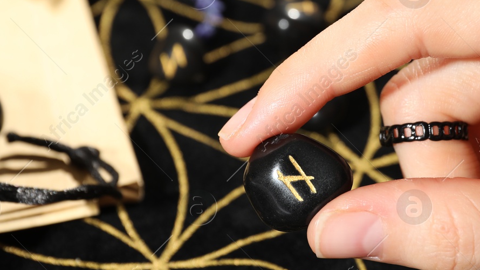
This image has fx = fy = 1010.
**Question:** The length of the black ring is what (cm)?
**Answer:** 1.9

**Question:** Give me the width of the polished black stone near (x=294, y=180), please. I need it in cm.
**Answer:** 2.0

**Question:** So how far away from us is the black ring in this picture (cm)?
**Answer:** 21.1

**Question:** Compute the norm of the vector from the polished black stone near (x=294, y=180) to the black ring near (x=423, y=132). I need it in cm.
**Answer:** 3.4

